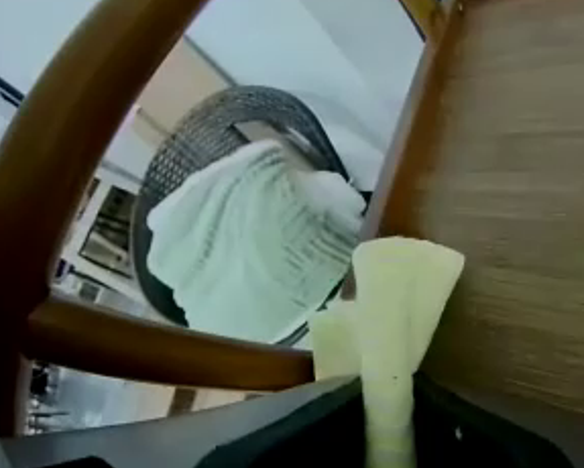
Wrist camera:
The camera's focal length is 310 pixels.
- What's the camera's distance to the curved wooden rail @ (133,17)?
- Roughly 3.1 inches.
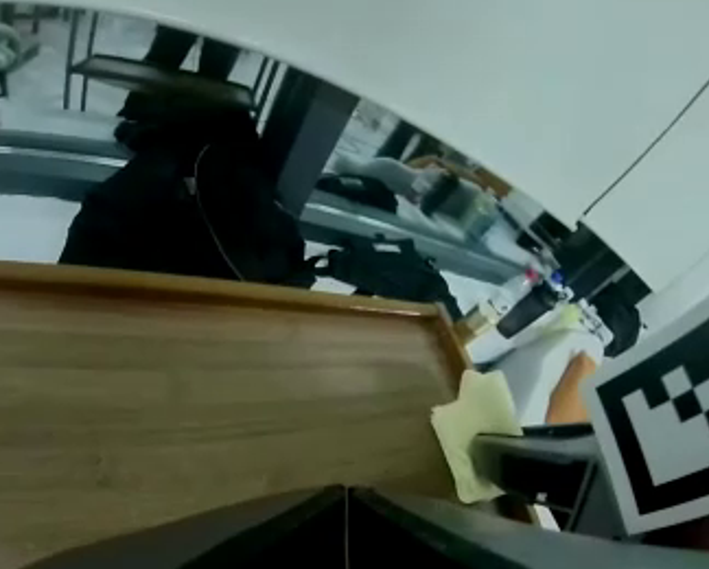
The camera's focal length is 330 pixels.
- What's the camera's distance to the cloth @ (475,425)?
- Roughly 8.4 inches.
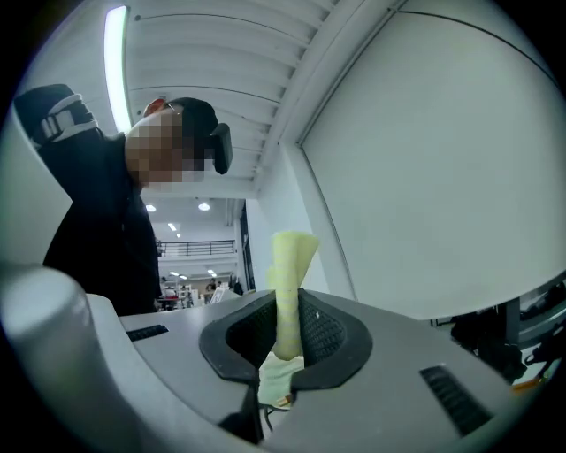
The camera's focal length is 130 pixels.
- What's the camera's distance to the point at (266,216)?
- Roughly 75.6 inches.
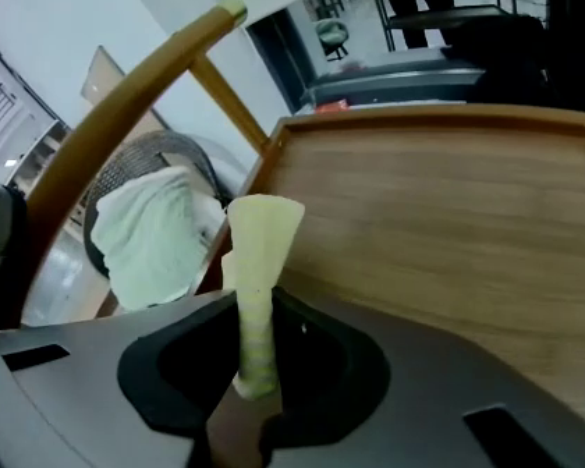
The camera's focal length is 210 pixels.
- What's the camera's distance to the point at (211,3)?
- Roughly 11.6 inches.
